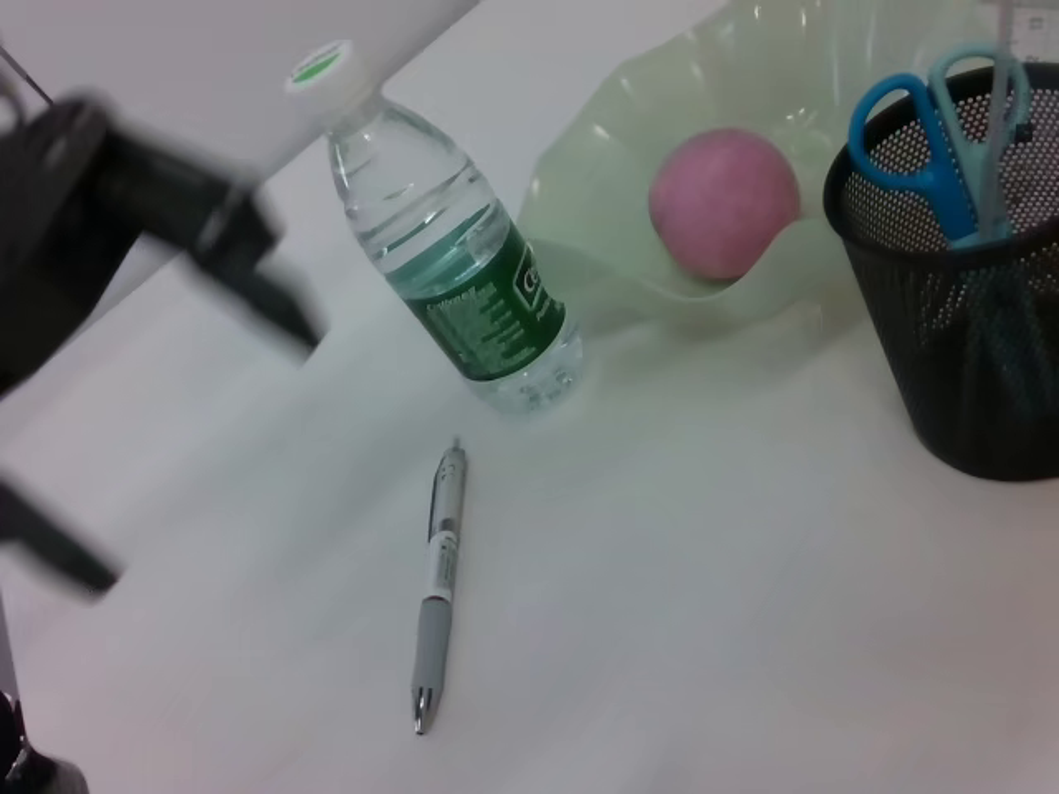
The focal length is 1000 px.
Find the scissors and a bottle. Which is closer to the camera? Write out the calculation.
Scissors: at (947, 182), depth ≈ 30.4 cm
Bottle: at (432, 224), depth ≈ 40.2 cm
Compare the depths: 30.4 < 40.2
Closer: scissors
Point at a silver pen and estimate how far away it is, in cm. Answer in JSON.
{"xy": [450, 480], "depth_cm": 45.4}
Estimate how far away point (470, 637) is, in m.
0.395
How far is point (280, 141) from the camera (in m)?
0.851
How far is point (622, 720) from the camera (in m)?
0.338
